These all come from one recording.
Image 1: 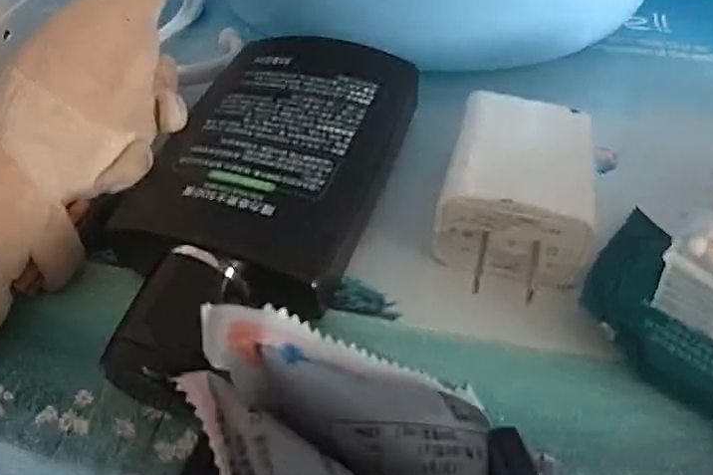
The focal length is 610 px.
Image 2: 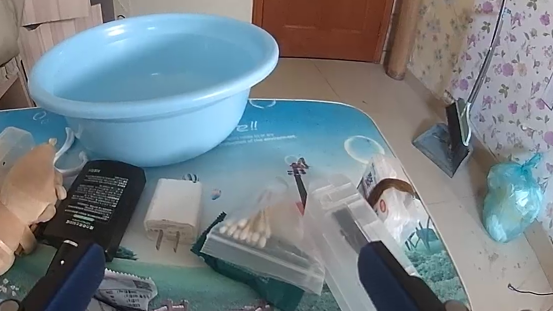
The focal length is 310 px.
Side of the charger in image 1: right.
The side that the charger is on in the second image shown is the left.
